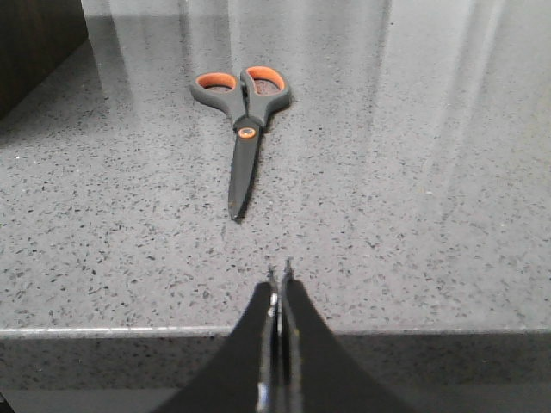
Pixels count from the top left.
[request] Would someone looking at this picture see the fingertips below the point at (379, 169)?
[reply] Yes.
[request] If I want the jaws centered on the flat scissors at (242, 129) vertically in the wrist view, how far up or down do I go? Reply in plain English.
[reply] In the eye-in-hand camera, the up/down gap between the gripper's aim and the flat scissors at (242, 129) is 1.5 cm up.
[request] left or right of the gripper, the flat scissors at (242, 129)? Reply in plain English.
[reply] With the gripper as reference, the flat scissors at (242, 129) sits to the left.
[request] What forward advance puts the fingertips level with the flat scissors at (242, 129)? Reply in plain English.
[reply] Only counting the approach direction, the flat scissors at (242, 129) is forward of the fingertip plane by 17.9 cm.
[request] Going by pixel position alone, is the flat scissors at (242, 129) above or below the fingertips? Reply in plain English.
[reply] In the shot, the flat scissors at (242, 129) is above the fingertips.
